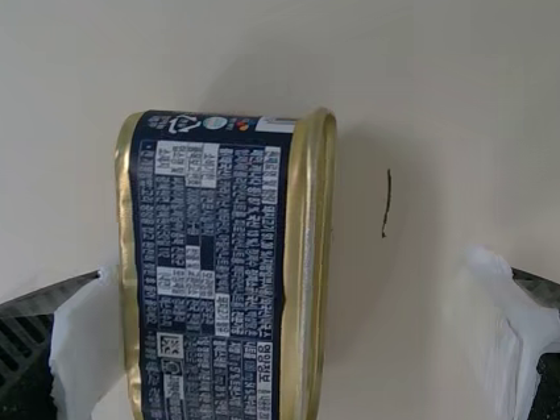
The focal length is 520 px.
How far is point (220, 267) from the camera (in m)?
0.13
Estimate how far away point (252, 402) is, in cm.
13.9
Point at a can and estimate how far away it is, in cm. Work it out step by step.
Pixel: (225, 196)
Edges: (122, 276), (326, 284)
Span in pixels = sqrt((326 - 122)^2 + (284 - 276)^2) = 204 px
Physical span ≈ 5.2 cm
Distance from the camera = focal length * physical span / span in pixels = 520 * 5.2 / 204 = 13.3 cm
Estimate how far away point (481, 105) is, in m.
0.17
